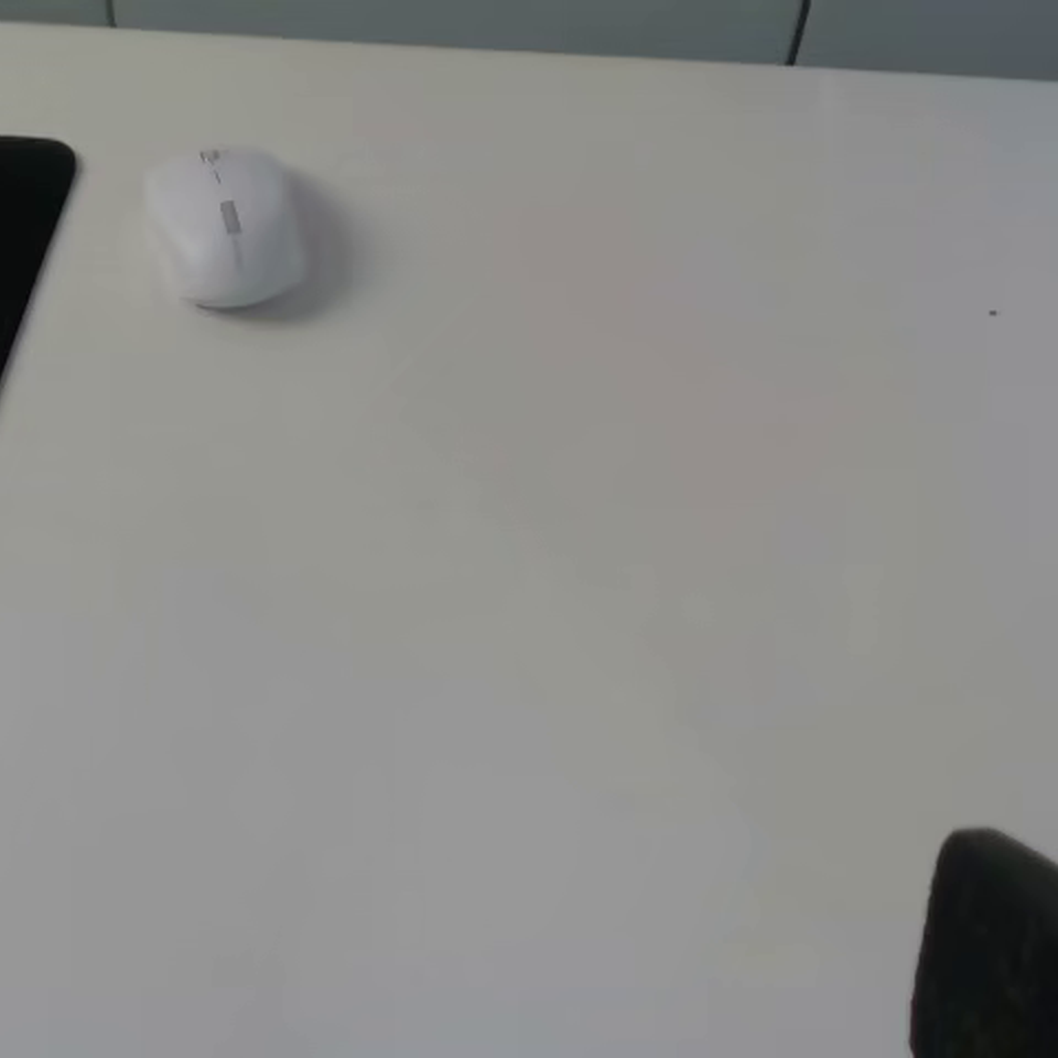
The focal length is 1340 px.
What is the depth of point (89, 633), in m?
0.449
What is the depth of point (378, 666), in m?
0.441
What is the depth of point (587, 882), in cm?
39.9
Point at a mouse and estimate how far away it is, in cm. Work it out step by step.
Location: (223, 221)
Edge pixels: (208, 150), (240, 306)
Apparent size = sqrt((240 - 208)^2 + (306 - 150)^2) = 159 px
Physical size: about 6.7 cm
Distance from the camera = focal length * physical size / apparent size = 1340 * 6.7 / 159 = 56.5 cm
